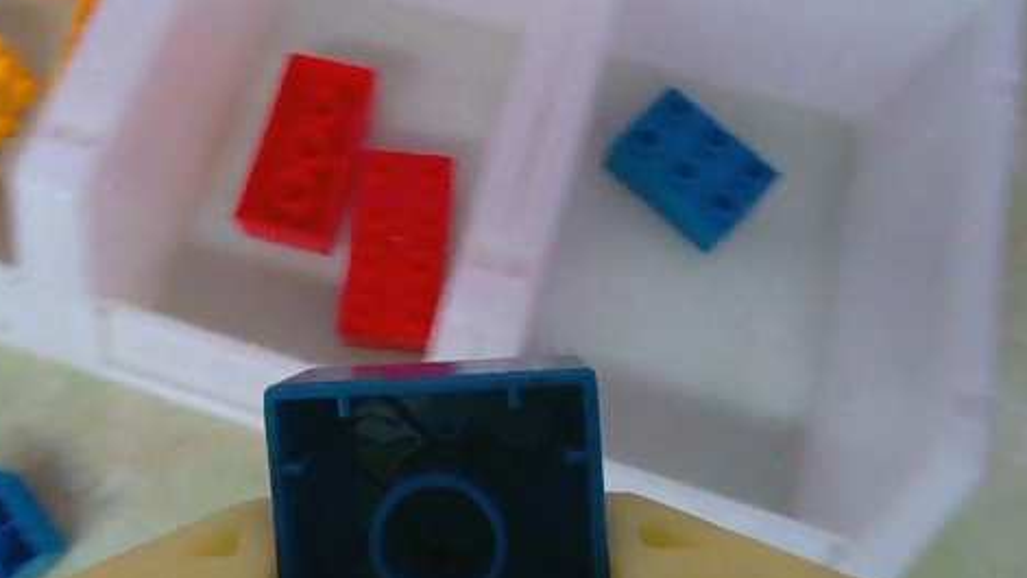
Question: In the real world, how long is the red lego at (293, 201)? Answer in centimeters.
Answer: The longest side of the red lego at (293, 201) is approximately 6.5 centimetres.

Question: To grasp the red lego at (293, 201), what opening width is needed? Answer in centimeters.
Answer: For the red lego at (293, 201), the width is 3.4 centimetres.

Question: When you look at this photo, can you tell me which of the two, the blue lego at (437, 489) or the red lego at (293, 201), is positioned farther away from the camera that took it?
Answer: Given the blue lego at (437, 489) and the red lego at (293, 201), the farther one from the lens is the red lego.

